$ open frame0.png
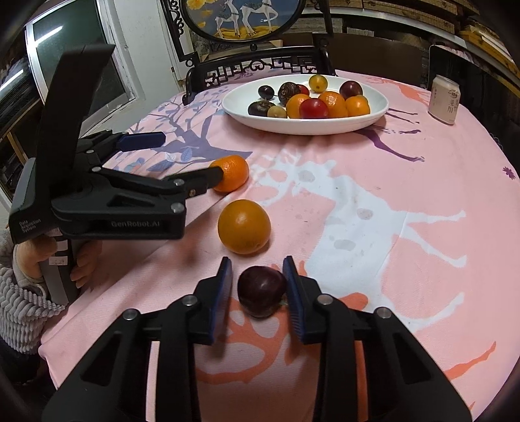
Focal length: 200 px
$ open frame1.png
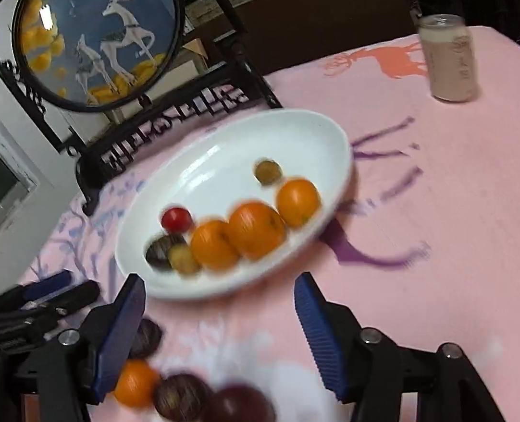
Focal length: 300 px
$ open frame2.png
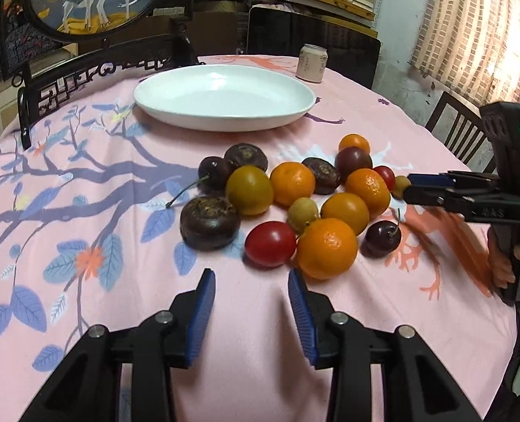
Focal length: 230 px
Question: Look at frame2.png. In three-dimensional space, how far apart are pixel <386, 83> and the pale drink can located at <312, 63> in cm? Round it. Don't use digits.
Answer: one hundred thirty-four centimetres

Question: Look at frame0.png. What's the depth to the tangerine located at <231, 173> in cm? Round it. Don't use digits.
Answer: seventeen centimetres

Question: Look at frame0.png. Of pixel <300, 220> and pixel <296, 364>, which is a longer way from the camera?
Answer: pixel <300, 220>

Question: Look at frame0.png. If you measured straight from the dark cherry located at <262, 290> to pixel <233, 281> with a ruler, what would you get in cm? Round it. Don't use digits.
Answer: four centimetres

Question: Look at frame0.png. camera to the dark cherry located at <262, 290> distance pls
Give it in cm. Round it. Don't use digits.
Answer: ten centimetres

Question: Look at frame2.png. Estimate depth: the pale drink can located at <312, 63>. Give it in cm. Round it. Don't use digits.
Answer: forty-four centimetres

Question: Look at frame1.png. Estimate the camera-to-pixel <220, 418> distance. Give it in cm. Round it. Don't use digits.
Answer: thirteen centimetres

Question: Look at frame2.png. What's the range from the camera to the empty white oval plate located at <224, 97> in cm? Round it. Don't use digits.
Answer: thirty-two centimetres

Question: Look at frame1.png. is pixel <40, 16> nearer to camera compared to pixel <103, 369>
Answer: nope

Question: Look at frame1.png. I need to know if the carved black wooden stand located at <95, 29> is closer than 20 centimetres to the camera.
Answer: nope

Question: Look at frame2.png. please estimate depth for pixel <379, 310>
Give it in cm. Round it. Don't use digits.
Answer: fourteen centimetres

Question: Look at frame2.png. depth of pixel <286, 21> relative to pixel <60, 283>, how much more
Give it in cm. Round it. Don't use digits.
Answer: one hundred seventy-one centimetres

